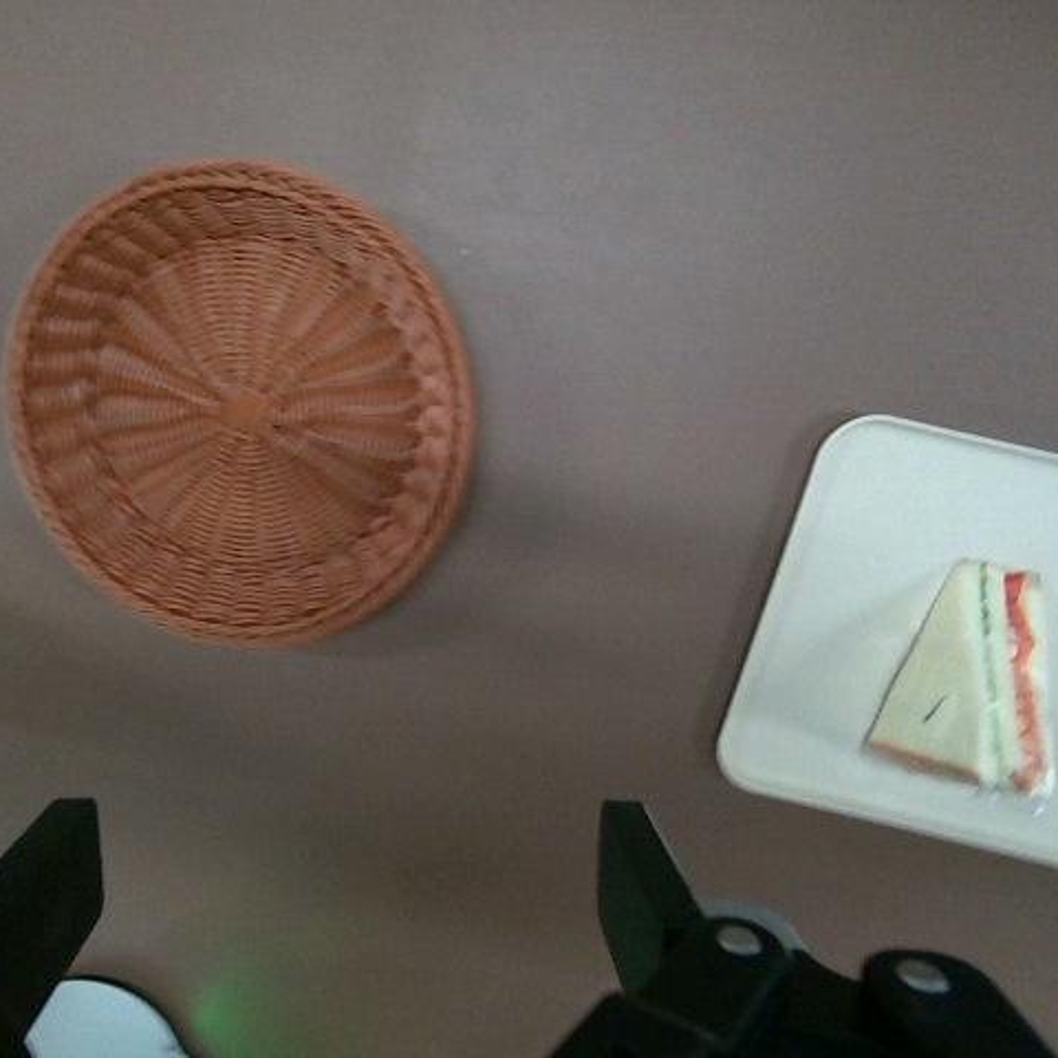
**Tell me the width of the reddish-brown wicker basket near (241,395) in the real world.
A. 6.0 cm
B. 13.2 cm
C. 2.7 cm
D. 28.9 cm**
D

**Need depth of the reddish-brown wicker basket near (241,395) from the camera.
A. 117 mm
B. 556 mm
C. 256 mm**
B

